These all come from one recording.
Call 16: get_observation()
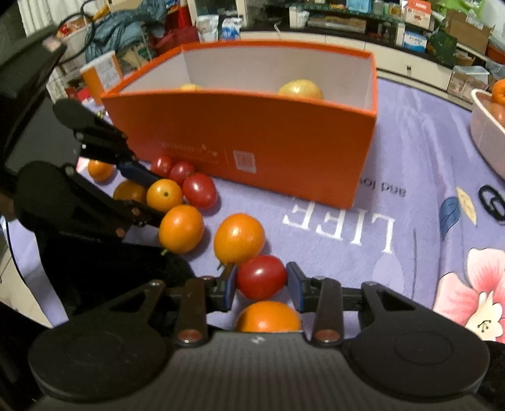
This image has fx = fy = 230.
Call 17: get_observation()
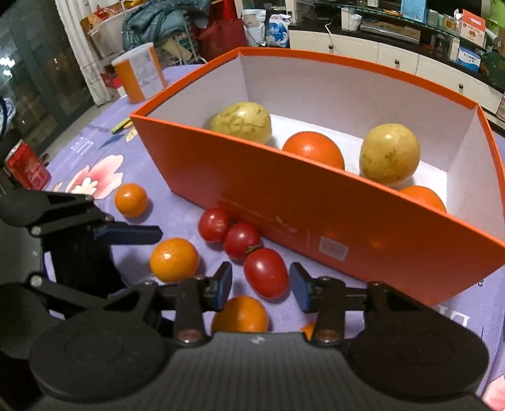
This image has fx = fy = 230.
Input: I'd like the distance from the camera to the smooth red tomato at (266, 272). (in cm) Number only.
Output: 14.0
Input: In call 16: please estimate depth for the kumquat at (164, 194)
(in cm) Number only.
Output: 19.9
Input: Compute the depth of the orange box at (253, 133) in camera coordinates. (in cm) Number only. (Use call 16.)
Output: 17.6
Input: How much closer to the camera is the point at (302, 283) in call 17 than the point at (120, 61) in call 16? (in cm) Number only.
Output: 94.2
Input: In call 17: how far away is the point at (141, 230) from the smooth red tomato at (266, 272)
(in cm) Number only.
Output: 10.3
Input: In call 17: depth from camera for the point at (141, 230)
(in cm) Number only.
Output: 16.9
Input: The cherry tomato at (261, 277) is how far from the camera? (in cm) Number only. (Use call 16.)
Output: 13.1
